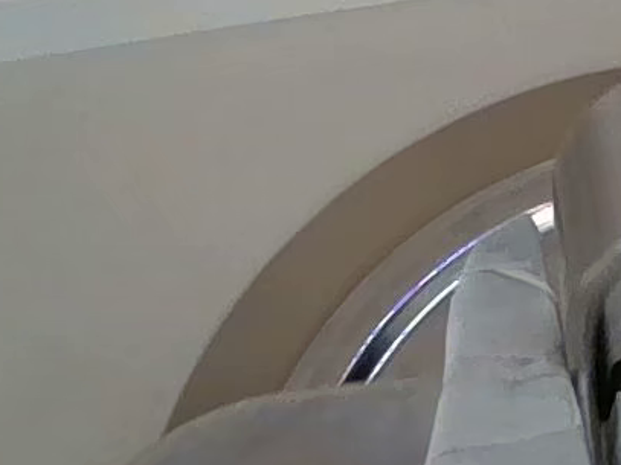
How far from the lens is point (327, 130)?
32.1 cm

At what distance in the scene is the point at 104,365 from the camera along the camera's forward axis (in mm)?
303

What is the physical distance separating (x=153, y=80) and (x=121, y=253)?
0.07 meters

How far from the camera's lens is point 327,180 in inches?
12.27

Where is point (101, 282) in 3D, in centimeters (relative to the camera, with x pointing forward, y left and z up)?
(31.8, 6.2, -1.6)

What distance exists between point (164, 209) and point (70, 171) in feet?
0.12

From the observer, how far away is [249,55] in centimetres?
34.3

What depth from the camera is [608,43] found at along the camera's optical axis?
306mm

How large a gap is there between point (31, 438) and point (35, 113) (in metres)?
0.12

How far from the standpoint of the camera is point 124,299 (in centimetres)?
31.3

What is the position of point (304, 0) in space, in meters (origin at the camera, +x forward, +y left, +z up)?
(0.340, 0.000, 0.077)

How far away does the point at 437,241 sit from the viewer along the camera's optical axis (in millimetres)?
280

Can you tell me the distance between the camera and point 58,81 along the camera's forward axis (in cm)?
36.1

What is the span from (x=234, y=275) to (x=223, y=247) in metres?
0.01

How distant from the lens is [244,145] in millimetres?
327

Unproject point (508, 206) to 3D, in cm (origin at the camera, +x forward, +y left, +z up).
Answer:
(28.7, -5.9, 0.8)
